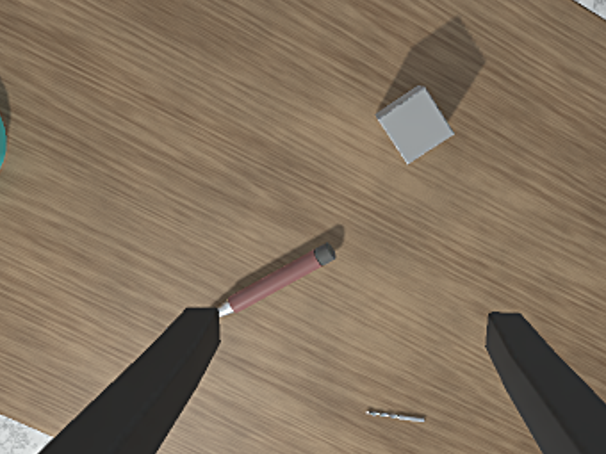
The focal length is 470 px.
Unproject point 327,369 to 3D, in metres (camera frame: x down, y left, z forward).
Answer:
(0.116, -0.022, 0.397)

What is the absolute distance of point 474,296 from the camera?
0.363 m

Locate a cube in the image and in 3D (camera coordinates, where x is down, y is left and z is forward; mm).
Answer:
[414, 123], at (-67, -73, 290)

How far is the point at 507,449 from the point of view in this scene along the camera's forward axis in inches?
15.93

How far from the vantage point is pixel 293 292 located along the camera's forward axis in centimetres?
37.8

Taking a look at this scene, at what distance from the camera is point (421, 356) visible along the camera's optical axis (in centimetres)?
38.5

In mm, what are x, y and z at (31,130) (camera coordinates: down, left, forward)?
(-72, 196, 358)

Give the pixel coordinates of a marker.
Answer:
(278, 280)

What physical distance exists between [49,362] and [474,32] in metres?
0.424

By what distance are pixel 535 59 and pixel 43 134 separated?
35.8cm

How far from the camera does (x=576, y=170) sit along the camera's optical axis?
32.2 cm

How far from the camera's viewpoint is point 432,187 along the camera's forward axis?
33.9 cm

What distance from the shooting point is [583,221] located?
0.334 meters

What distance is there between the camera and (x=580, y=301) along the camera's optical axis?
1.164 feet
